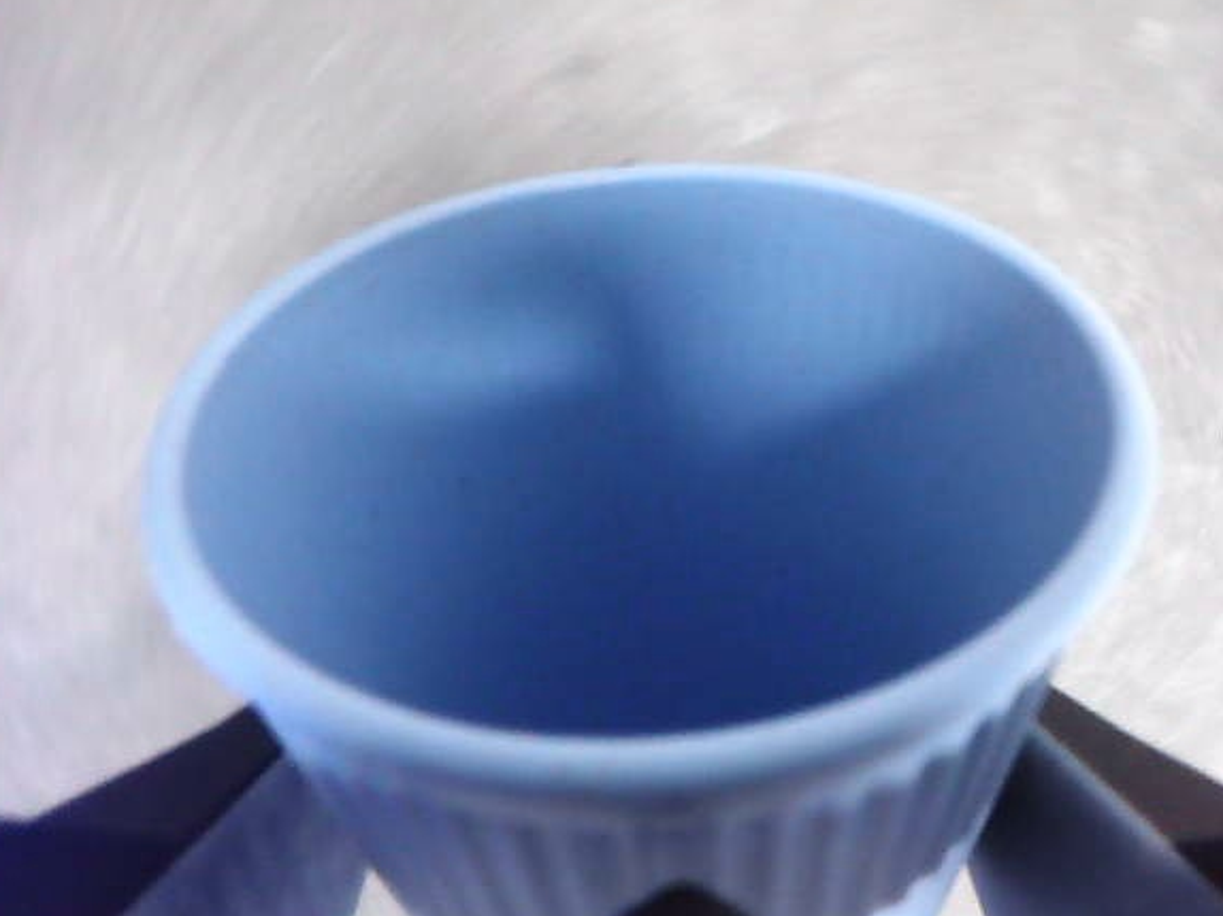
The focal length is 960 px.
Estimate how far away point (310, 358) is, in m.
0.10
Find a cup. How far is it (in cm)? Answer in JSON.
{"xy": [648, 529], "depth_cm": 14.0}
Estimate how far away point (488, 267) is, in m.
0.12
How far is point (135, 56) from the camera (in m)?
0.17
